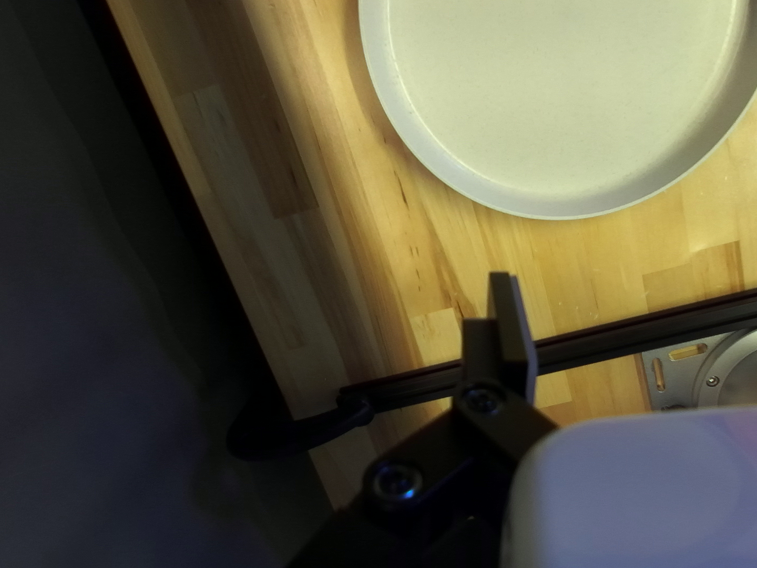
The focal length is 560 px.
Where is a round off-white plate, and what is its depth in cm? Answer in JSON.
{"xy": [562, 101], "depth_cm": 36.1}
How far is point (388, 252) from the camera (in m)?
0.406
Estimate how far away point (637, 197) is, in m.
0.366
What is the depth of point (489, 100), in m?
0.362
